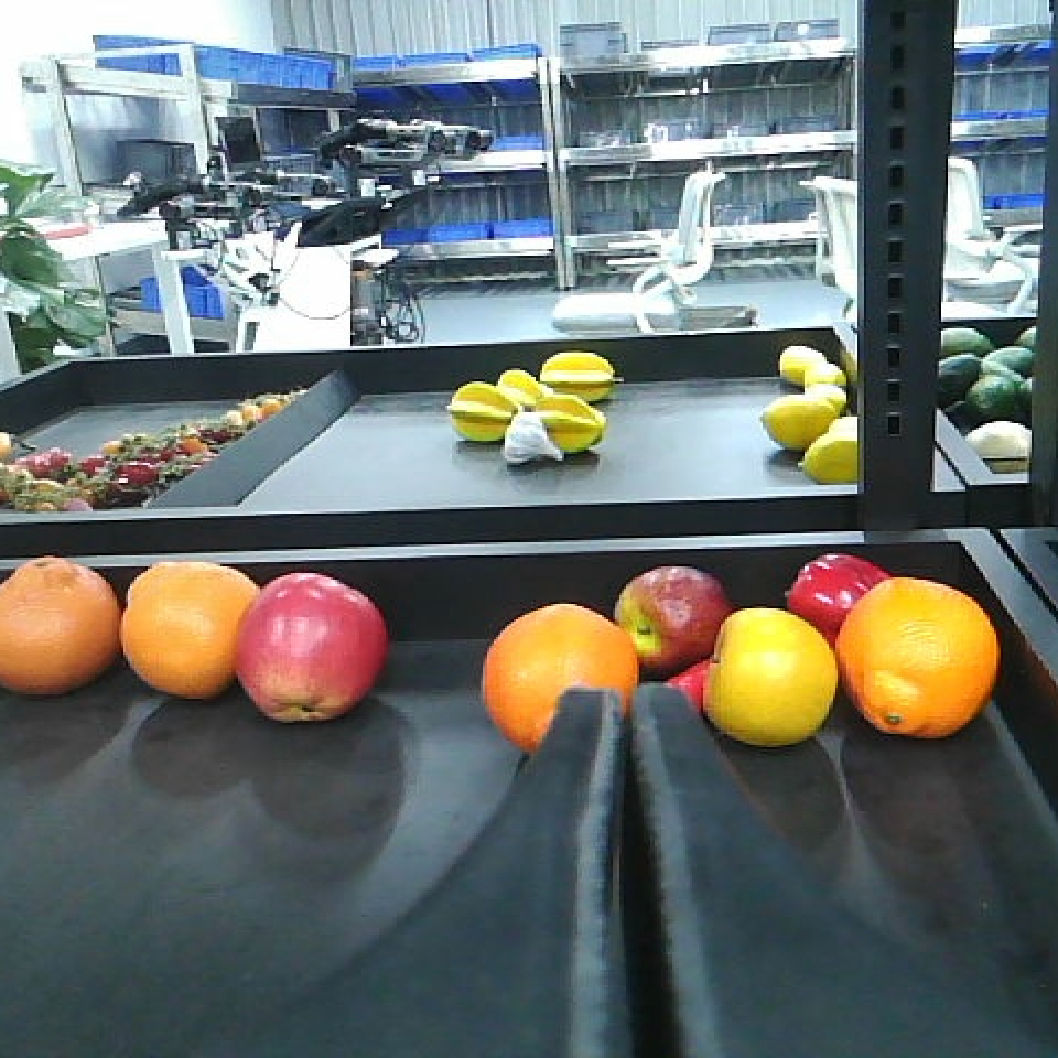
Q1. the orange at (918,644) broader than 5 centimetres
Return a boolean.
A1. true

Q2. gripper aperture needed for the dark red apple at (314,640)?
A2. 9.2 centimetres

Q3. please estimate depth for the dark red apple at (314,640)
A3. 68.8 centimetres

